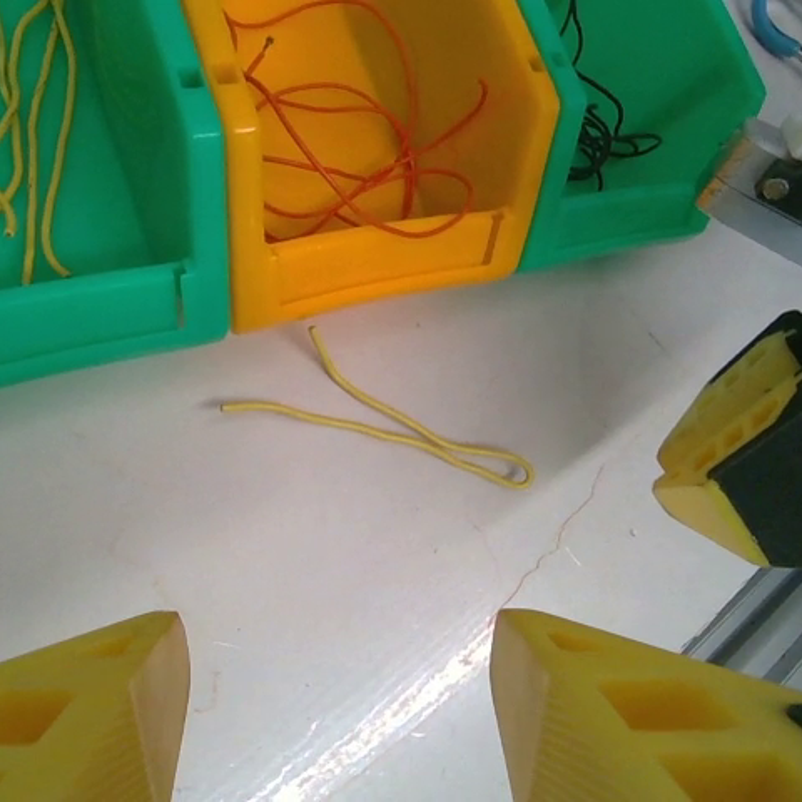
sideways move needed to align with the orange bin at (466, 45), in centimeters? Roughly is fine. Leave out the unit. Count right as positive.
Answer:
+5
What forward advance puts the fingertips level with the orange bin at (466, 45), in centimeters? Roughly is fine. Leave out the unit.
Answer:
21
